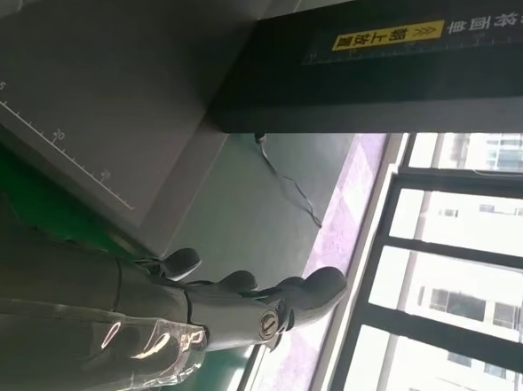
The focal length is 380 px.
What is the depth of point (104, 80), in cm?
28.6
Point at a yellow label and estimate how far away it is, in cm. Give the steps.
Position in the image: (422, 31)
Opposite edges: (334, 42), (443, 28)
Size in the image = √((443 − 334)² + (42 − 28)²) = 110 px
Real size ≈ 8.6 cm
Distance = focal length × real size / size in the image = 380 × 8.6 / 110 = 29.7 cm
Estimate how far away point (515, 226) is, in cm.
215.8
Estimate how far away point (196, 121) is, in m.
0.368
